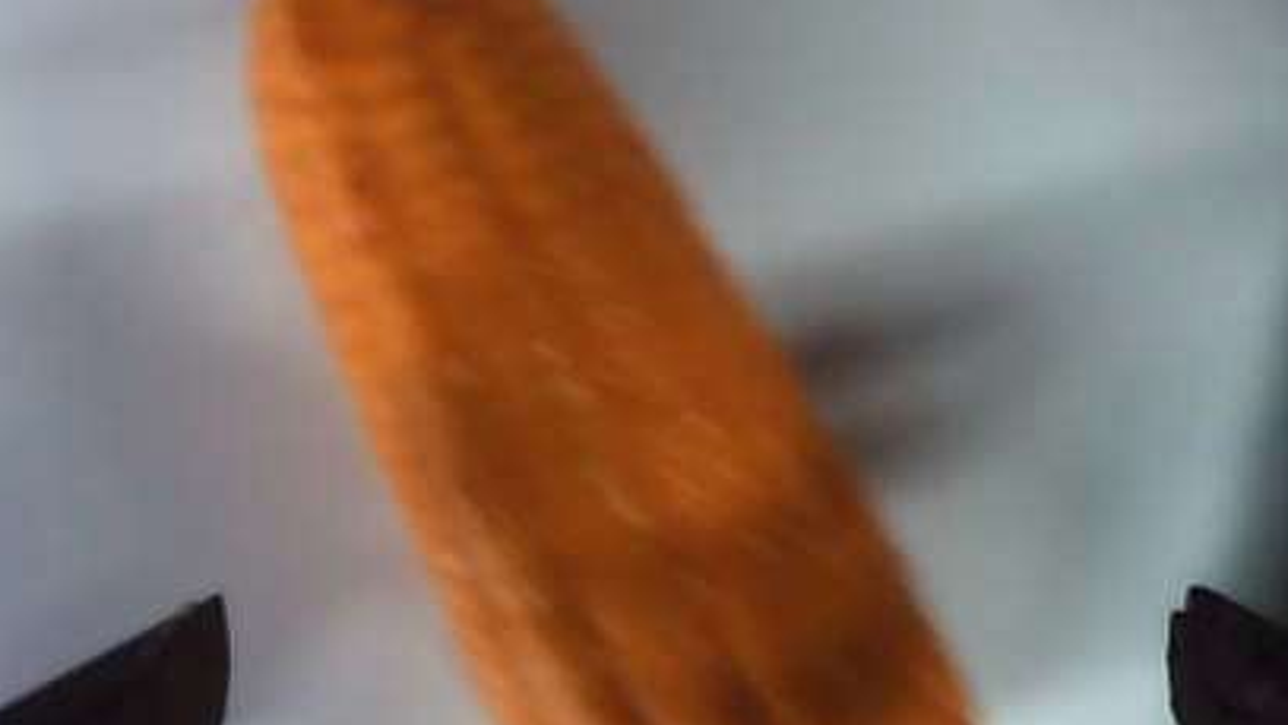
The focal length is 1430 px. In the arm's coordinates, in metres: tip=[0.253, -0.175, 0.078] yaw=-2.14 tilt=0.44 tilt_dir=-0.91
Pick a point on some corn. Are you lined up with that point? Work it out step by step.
Corn: at (621, 511)
Going straight down, the gripper lands at: (635, 579)
Gap right in the picture ~ -0.008 m
Gap up in the picture ~ 0.013 m
Picture right, in the arm's axes = (cos(yaw), sin(yaw)) = (cos(-2.14), sin(-2.14)) = (-0.539, -0.842)
Picture up, in the arm's axes = (-sin(yaw), cos(yaw)) = (0.842, -0.539)
Move = gap right * picture right + gap up * picture up = -0.008 * (-0.539, -0.842) + 0.013 * (0.842, -0.539) = (0.015, 0.000) m
New position = tip + move = (0.253, -0.175) + (0.015, 0.000) = (0.268, -0.175) m
Distance to move = sqrt(0.015**2 + 0.000**2) = 0.015 m
Lined up (within 0.02 m)? 0.015 < 0.02, so yes
